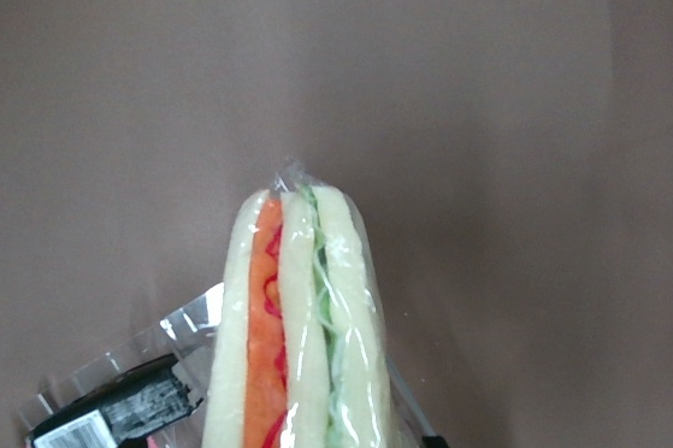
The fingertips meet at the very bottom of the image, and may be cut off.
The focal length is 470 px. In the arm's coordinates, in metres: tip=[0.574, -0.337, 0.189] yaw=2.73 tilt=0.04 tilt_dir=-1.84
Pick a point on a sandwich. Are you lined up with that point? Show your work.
Sandwich: at (296, 401)
Going straight down, the gripper lands at: (289, 441)
Gap right in the picture ~ 0.003 m
Gap up in the picture ~ 0.020 m
Picture right, in the arm's axes = (cos(yaw), sin(yaw)) = (cos(2.73), sin(2.73)) = (-0.916, 0.400)
Picture up, in the arm's axes = (-sin(yaw), cos(yaw)) = (-0.400, -0.916)
Move = gap right * picture right + gap up * picture up = 0.003 * (-0.916, 0.400) + 0.020 * (-0.400, -0.916) = (-0.011, -0.017) m
New position = tip + move = (0.574, -0.337) + (-0.011, -0.017) = (0.563, -0.354) m
Distance to move = sqrt((-0.011)**2 + (-0.017)**2) = 0.02025 m
Lined up (within 0.02 m)? 0.02025 >= 0.02, so no
